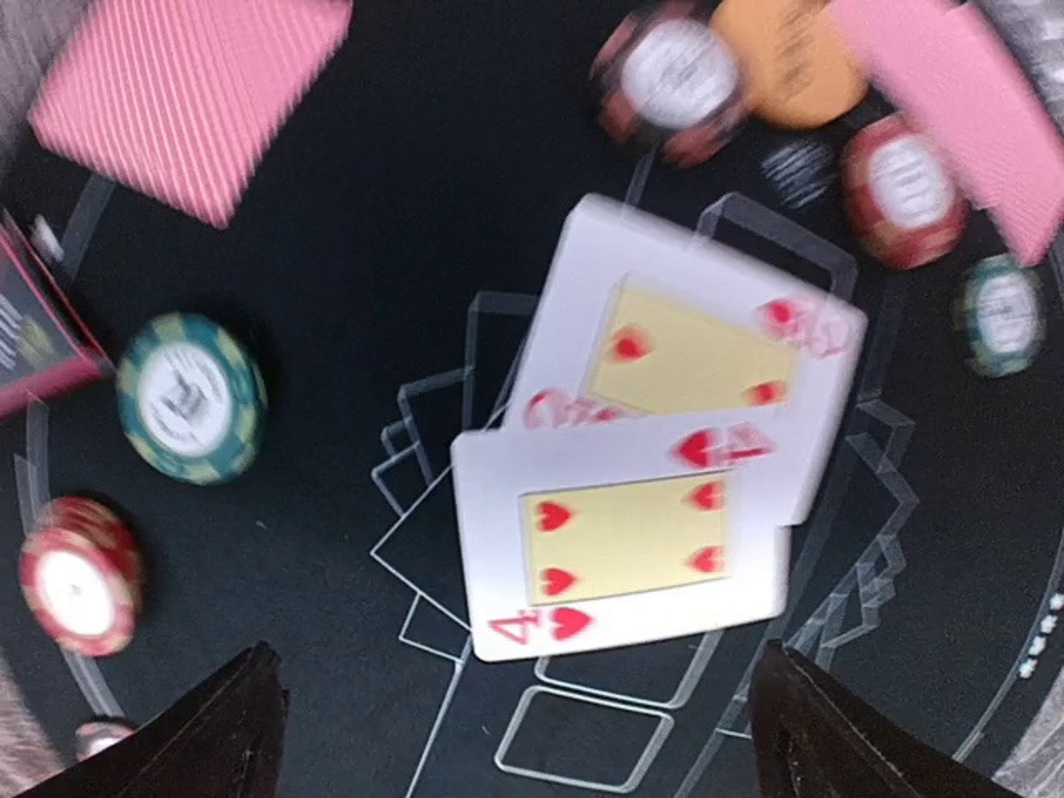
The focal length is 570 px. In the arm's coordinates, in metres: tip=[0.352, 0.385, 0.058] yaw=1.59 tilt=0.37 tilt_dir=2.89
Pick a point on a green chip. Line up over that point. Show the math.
Green chip: at (190, 383)
Where the gripper would land: (499, 583)
Gap right in the image ≈ -0.076 m
Gap up in the image ≈ 0.054 m
Image right, in the arm's axes = (cos(yaw), sin(yaw)) = (cos(1.59), sin(1.59)) = (-0.019, 1.000)
Image up, in the arm's axes = (-sin(yaw), cos(yaw)) = (-1.000, -0.019)
Move = gap right · image right + gap up · image up = -0.076 · (-0.019, 1.000) + 0.054 · (-1.000, -0.019) = (-0.053, -0.077) m
Goal = tip + move = (0.352, 0.385) + (-0.053, -0.077) = (0.299, 0.308) m
Distance to move = √((-0.053)² + (-0.077)²) = 0.093 m
Lined up before moving (within 0.02 m)? 0.093 ≥ 0.02, so no
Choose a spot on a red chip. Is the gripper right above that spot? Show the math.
Red chip: at (906, 208)
Where the gripper would land: (499, 583)
Gap right in the image ≈ 0.115 m
Gap up in the image ≈ 0.101 m
Image right, in the arm's axes = (cos(yaw), sin(yaw)) = (cos(1.59), sin(1.59)) = (-0.019, 1.000)
Image up, in the arm's axes = (-sin(yaw), cos(yaw)) = (-1.000, -0.019)
Move = gap right · image right + gap up · image up = 0.115 · (-0.019, 1.000) + 0.101 · (-1.000, -0.019) = (-0.103, 0.113) m
Goal = tip + move = (0.352, 0.385) + (-0.103, 0.113) = (0.249, 0.498) m
Distance to move = √((-0.103)² + 0.113²) = 0.153 m
Lined up (within 0.02 m)? 0.153 ≥ 0.02, so no
